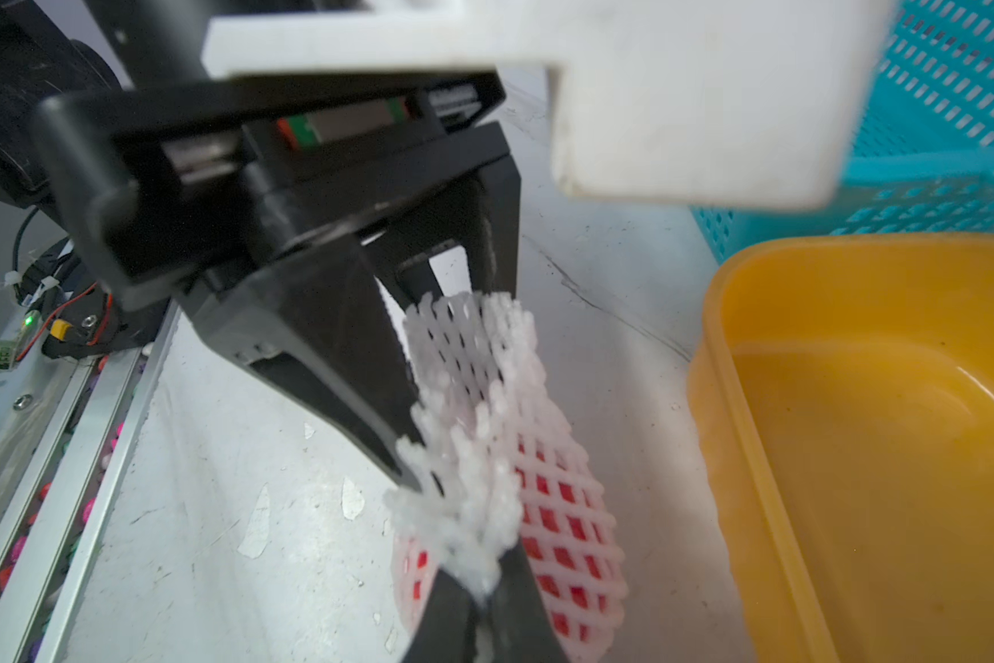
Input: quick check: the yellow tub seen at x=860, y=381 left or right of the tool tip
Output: right
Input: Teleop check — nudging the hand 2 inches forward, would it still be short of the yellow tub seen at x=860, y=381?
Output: yes
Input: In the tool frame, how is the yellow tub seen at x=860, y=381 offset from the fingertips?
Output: right 7.5 inches, down 1.1 inches, forward 3.8 inches
